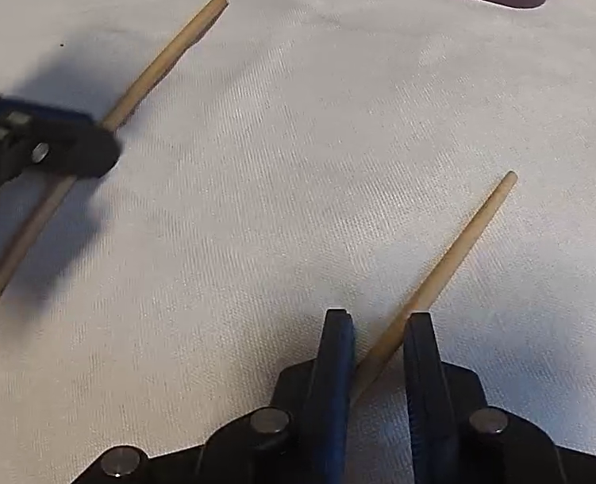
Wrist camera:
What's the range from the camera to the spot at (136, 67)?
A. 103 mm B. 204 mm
B. 204 mm
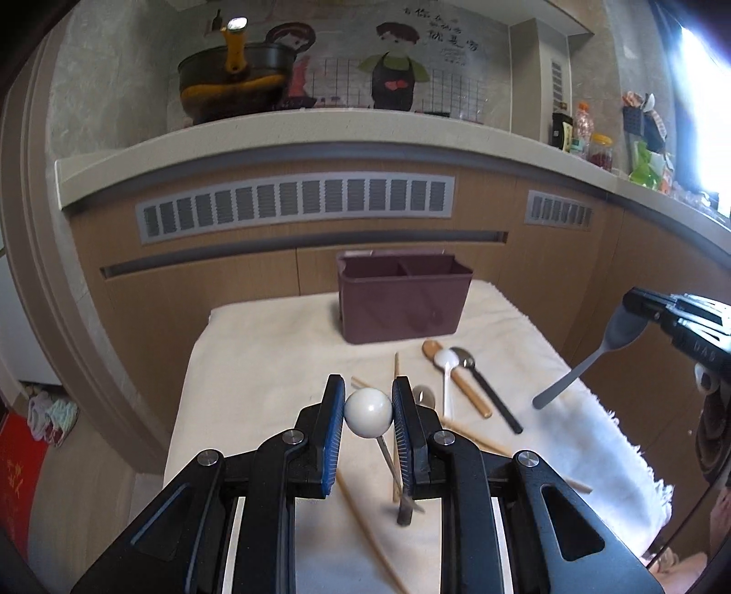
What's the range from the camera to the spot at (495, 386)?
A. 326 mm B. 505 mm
A. 326 mm
